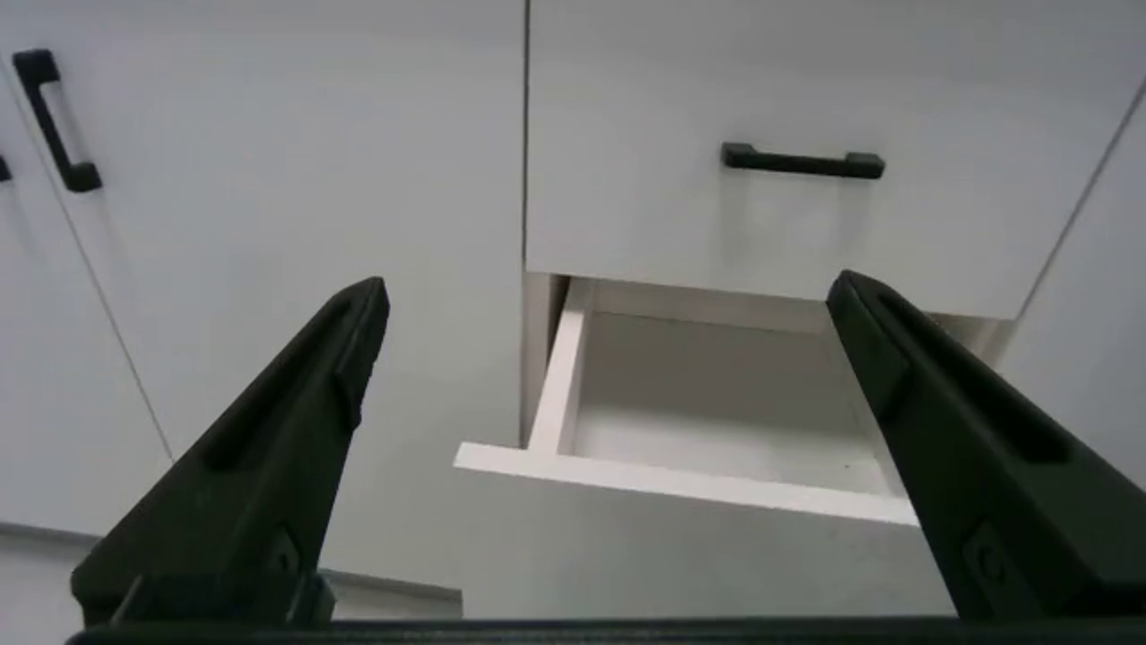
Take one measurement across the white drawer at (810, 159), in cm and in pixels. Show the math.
Real size ≈ 35.7 cm
Edges: (529, 159), (1100, 159)
Apparent size = 1100 − 529 = 571 px
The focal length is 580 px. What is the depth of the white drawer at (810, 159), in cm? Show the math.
Distance = focal length × real size / apparent size = 580 × 35.7 / 571 = 36.3 cm
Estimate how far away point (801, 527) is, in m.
0.22
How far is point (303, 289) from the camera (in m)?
0.48
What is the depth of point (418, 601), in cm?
78.5
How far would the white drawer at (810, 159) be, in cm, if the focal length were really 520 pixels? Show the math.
Distance = focal length × real size / apparent size = 520 × 35.7 / 571 = 32.5 cm
